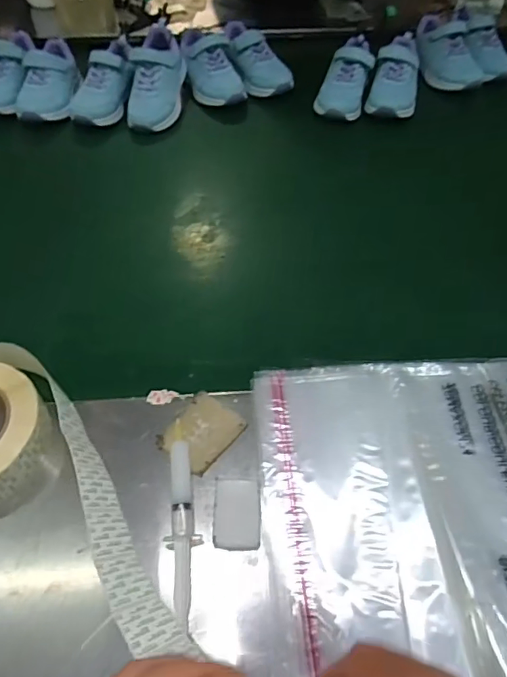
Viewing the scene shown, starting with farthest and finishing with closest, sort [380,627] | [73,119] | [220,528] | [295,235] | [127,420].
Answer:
1. [295,235]
2. [73,119]
3. [127,420]
4. [220,528]
5. [380,627]

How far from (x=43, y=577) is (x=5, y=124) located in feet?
2.207

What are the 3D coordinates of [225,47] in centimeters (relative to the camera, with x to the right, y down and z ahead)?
(-4.7, -48.2, 81.3)

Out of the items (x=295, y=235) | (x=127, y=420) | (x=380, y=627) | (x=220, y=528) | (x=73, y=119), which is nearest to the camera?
(x=380, y=627)

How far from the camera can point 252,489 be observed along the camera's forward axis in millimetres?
420

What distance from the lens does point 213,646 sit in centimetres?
35.1

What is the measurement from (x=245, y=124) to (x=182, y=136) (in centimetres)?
10.7

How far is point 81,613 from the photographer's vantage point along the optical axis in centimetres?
36.4

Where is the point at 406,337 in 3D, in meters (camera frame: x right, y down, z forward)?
(0.250, -0.002, 0.809)

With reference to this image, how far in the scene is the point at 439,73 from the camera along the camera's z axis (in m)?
0.838

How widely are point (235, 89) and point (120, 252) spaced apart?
1.074 feet

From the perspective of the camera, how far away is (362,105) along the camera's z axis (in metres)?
0.803

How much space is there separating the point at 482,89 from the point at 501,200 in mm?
271

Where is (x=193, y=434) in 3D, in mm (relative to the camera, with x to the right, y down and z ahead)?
(-54, 87, 446)

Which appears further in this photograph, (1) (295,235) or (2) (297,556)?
(1) (295,235)

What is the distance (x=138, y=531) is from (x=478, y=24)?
0.966 metres

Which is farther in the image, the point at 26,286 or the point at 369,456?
the point at 26,286

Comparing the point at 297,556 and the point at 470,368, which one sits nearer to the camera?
the point at 297,556

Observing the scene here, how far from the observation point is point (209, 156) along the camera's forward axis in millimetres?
839

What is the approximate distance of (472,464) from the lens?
0.429 meters

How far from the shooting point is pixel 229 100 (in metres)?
0.783

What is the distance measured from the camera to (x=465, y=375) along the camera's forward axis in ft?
1.581

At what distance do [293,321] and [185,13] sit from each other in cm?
63.5
